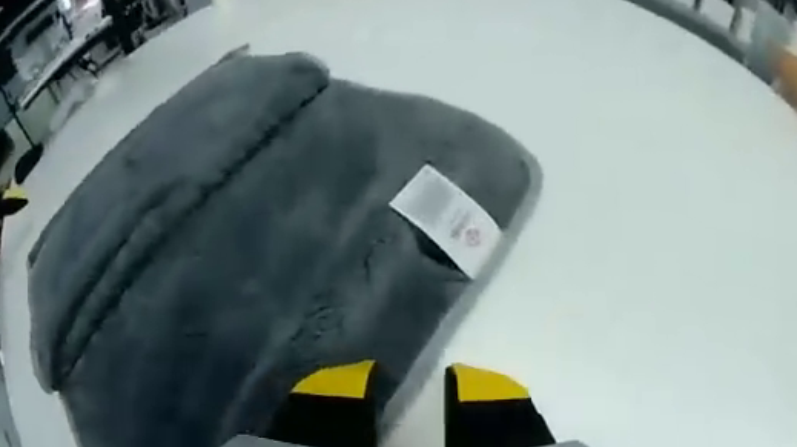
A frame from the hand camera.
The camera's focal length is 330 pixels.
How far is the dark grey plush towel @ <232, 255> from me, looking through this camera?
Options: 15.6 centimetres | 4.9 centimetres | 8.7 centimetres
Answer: 15.6 centimetres
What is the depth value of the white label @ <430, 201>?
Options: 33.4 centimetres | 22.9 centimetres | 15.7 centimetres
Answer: 15.7 centimetres
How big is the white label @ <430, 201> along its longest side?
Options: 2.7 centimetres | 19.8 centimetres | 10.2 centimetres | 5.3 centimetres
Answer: 5.3 centimetres
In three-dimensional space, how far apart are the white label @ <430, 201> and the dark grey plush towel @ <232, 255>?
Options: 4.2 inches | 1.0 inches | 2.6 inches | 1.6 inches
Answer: 4.2 inches
